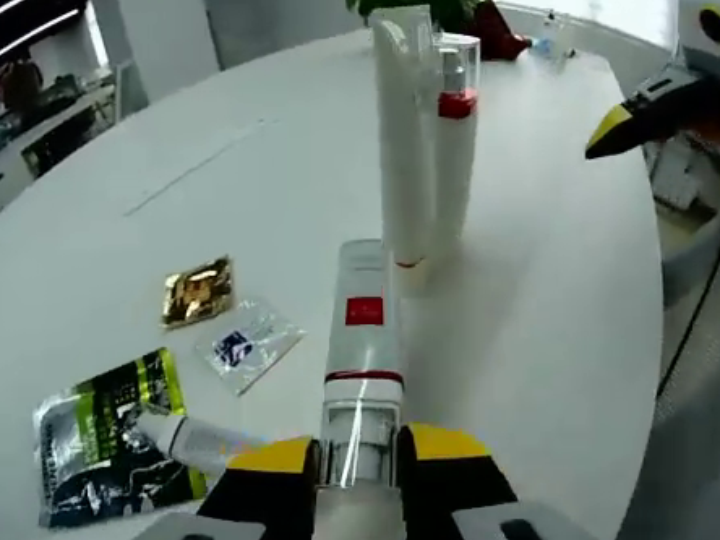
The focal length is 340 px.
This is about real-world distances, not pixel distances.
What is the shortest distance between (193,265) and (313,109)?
14.81 inches

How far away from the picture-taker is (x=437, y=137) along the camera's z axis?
7.36 inches

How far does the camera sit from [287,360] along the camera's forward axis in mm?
219

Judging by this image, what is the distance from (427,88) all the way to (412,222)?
7.9cm

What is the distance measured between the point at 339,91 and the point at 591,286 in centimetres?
56.1

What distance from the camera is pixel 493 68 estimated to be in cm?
72.3

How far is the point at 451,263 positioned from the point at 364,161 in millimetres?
186

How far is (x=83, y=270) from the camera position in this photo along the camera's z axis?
0.302 meters

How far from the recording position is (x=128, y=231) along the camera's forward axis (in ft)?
1.125

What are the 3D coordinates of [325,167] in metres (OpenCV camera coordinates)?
(-0.040, -0.120, 0.388)

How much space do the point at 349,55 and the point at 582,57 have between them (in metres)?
1.062

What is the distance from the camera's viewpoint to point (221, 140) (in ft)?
1.606

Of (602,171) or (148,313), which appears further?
(602,171)

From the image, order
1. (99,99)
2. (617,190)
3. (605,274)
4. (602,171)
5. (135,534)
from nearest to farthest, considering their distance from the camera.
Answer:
(135,534) < (605,274) < (617,190) < (602,171) < (99,99)

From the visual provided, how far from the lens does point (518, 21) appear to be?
160.4 cm

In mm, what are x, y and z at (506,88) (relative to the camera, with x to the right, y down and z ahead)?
(312, -375, 597)

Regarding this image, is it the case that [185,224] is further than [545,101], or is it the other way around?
[545,101]

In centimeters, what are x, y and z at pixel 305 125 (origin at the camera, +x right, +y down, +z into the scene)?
(-8.1, -22.2, 49.1)

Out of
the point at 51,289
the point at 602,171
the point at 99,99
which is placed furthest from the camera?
the point at 99,99

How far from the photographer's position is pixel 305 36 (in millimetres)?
2460

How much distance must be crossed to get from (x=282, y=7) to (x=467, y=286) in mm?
3171

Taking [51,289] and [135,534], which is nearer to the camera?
[135,534]

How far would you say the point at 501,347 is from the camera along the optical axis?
213mm
